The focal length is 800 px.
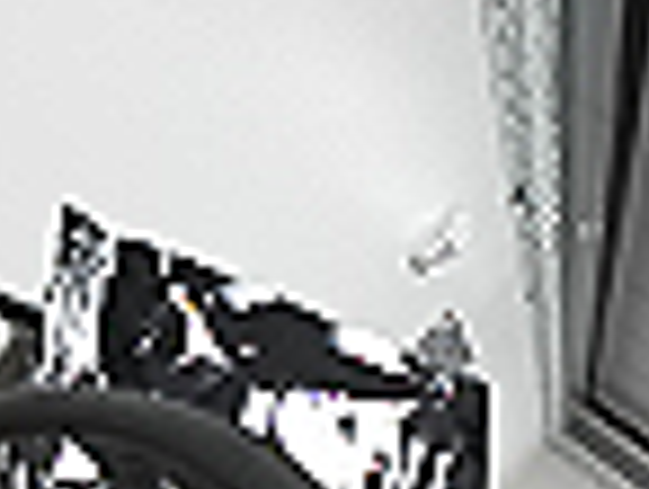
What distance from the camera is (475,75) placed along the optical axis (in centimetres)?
126.1

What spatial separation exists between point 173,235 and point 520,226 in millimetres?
1053

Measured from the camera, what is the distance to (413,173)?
1.278m

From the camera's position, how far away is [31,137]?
2.191ft

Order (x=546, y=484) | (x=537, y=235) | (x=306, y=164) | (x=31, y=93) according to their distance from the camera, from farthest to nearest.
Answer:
(x=546, y=484)
(x=537, y=235)
(x=306, y=164)
(x=31, y=93)

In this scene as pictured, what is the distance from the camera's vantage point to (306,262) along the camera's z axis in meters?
1.180

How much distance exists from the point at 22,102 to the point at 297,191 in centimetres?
46.1

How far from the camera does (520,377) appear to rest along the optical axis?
8.817ft

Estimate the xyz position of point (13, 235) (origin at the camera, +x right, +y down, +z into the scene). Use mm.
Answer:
(-289, -11, 712)

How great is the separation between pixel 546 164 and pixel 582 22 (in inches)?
13.09

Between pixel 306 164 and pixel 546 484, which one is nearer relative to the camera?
pixel 306 164

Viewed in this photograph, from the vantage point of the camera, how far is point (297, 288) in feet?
3.942

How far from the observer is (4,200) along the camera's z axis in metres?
0.683

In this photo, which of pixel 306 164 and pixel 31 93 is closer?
pixel 31 93

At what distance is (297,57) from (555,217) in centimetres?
103.2

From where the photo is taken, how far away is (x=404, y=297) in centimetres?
154.9

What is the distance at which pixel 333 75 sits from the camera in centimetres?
97.0

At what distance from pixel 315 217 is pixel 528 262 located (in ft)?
3.133

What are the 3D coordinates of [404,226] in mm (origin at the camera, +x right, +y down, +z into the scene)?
(125, -27, 1368)

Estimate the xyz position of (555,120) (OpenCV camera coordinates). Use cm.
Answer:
(37.5, -20.3, 145.4)

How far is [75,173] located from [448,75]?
63.3 centimetres

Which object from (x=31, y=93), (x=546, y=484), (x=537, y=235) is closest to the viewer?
(x=31, y=93)
